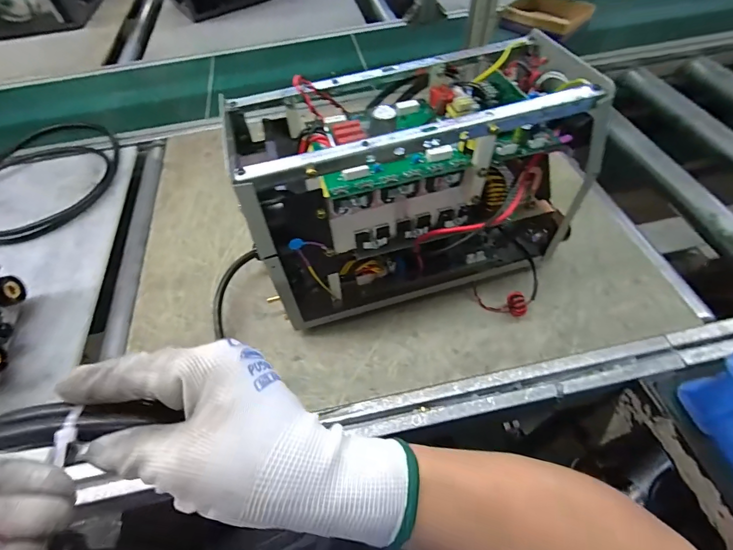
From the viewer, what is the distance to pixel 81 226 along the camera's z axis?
615mm

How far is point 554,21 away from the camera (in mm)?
868

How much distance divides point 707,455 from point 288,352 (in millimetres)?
438

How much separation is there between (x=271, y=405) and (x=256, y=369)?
20 millimetres

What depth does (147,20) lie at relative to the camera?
119.8 centimetres

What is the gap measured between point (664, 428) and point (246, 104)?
20.92 inches

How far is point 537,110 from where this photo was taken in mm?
311

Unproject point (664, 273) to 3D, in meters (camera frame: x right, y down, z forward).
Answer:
(0.393, -0.002, 0.486)

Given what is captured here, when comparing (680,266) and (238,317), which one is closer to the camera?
(238,317)

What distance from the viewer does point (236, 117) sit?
0.377m

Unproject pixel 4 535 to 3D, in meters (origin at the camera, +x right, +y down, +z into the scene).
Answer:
(-0.129, 0.093, 0.131)

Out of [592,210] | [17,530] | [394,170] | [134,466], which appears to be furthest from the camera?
[592,210]

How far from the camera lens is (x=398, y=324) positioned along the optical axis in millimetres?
464

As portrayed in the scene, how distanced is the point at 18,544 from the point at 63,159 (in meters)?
0.820

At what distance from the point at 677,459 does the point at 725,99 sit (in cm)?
84.9

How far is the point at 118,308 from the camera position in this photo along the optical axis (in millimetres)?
531

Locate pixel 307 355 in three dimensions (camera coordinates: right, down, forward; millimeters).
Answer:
(-72, 98, 450)

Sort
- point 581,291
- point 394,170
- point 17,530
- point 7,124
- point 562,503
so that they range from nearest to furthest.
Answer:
point 17,530 < point 562,503 < point 394,170 < point 581,291 < point 7,124

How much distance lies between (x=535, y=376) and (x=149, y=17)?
1563mm

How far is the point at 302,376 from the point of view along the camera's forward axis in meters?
0.431

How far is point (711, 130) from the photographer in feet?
2.190

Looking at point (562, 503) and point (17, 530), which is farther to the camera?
point (562, 503)
